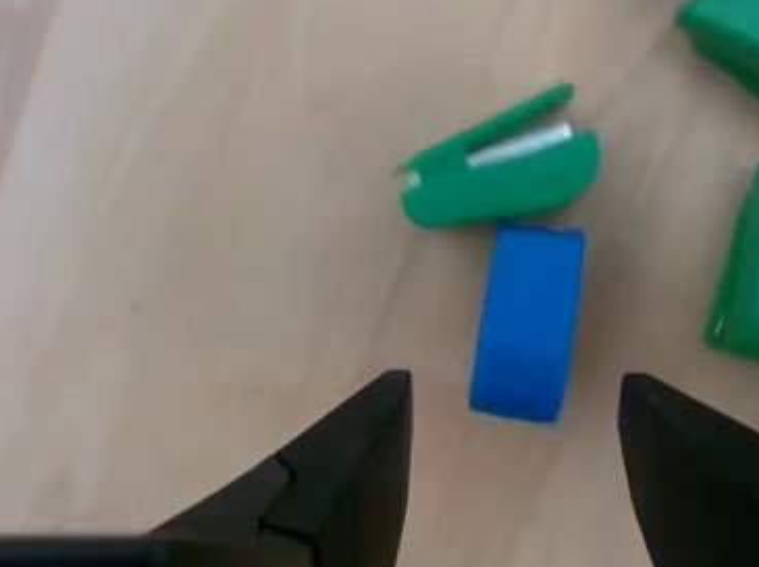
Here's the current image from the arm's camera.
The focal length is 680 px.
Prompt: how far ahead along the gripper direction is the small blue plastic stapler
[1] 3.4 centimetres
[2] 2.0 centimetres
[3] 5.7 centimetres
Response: [2] 2.0 centimetres

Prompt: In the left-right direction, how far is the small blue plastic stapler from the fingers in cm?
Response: 0.2 centimetres to the right

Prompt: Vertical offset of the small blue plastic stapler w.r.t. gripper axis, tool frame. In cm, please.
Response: 0.6 centimetres up

